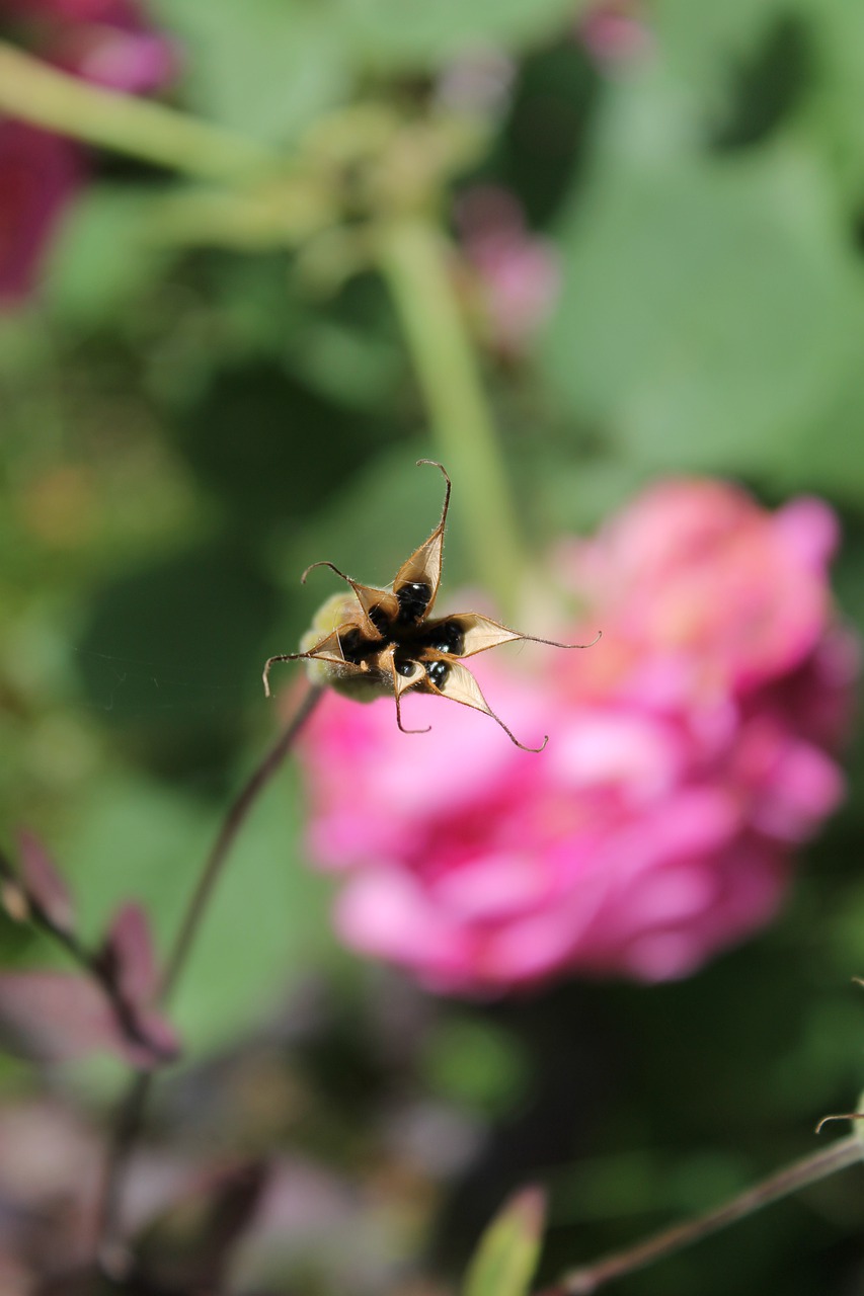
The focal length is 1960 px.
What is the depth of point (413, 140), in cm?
27.7
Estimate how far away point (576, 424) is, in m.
0.278
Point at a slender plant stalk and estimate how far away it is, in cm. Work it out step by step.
Position in the image: (174, 970)
Opposite edges: (96, 1249), (309, 690)
Span in the image = sqrt((309 - 96)^2 + (1249 - 690)^2) = 598 px
Real span: about 4.9 cm
Distance from the camera = focal length * real span / span in the image = 1960 * 4.9 / 598 = 16.1 cm
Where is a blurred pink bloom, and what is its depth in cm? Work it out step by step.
Position in the image: (613, 764)
Opposite edges: (368, 952), (835, 543)
Span in the image = sqrt((835 - 368)^2 + (952 - 543)^2) = 621 px
Real span: about 6.6 cm
Distance from the camera = focal length * real span / span in the image = 1960 * 6.6 / 621 = 20.8 cm
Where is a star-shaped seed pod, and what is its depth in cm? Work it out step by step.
Position in the image: (401, 638)
Opposite edges: (268, 658), (596, 640)
Span in the image = sqrt((596 - 268)^2 + (658 - 640)^2) = 328 px
Real span: about 2.2 cm
Distance from the camera = focal length * real span / span in the image = 1960 * 2.2 / 328 = 13.1 cm
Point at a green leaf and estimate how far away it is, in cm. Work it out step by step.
Position in the image: (706, 306)
Opposite edges: (703, 158), (706, 470)
Span in the image = sqrt((706 - 703)^2 + (470 - 158)^2) = 312 px
Real span: about 4.2 cm
Distance from the camera = focal length * real span / span in the image = 1960 * 4.2 / 312 = 26.4 cm
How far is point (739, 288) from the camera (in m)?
0.260
